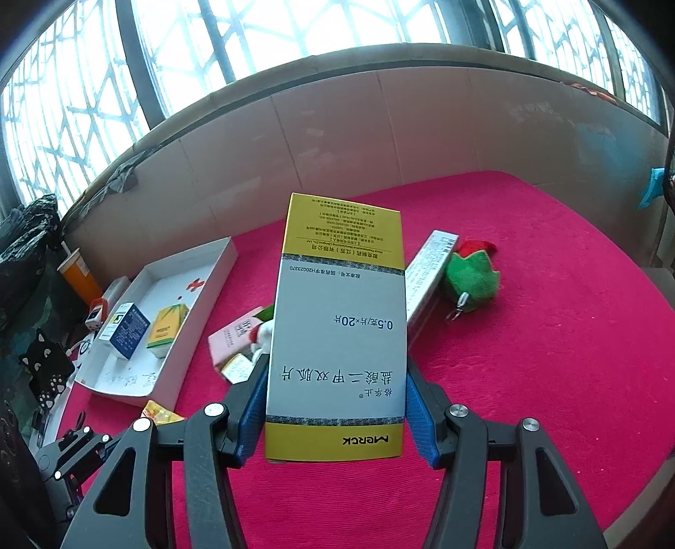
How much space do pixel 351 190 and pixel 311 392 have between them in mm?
457

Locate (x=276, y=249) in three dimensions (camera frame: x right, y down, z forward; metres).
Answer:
(-0.092, -0.068, 0.412)

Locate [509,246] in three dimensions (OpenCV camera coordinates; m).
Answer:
(0.222, -0.057, 0.268)

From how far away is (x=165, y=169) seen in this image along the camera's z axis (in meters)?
0.40

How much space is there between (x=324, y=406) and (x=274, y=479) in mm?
126

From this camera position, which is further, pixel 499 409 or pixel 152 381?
pixel 152 381

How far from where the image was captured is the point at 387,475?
5.53 inches

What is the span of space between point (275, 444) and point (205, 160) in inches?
19.69

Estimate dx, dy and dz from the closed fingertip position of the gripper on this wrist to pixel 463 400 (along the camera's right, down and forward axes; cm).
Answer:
(9.5, 4.4, 3.4)

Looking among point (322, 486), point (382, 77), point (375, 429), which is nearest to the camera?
point (375, 429)

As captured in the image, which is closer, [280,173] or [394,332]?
[394,332]

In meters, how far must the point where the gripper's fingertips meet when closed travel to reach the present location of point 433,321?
0.13

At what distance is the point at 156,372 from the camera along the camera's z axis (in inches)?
10.56

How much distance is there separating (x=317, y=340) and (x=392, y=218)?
67 millimetres

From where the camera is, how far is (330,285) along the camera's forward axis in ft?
0.33

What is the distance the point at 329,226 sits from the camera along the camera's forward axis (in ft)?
0.36

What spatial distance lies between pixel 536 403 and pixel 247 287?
0.36 meters

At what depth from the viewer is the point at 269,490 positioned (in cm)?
14.8

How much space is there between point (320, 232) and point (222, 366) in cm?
18.4

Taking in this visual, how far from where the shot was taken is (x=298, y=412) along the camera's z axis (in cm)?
8.5

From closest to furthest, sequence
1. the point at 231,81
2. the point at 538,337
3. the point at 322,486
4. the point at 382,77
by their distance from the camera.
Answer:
1. the point at 322,486
2. the point at 538,337
3. the point at 382,77
4. the point at 231,81

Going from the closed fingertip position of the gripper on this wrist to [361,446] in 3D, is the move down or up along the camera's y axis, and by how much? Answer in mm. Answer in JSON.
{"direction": "down", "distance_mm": 22}

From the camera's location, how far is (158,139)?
0.38 meters

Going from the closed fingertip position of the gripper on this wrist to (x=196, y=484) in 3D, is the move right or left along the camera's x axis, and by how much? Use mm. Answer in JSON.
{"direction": "left", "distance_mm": 34}

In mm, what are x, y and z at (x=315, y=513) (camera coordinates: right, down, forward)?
(-12, 152, 129)

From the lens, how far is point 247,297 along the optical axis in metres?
0.34

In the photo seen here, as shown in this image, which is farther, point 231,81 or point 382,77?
point 231,81
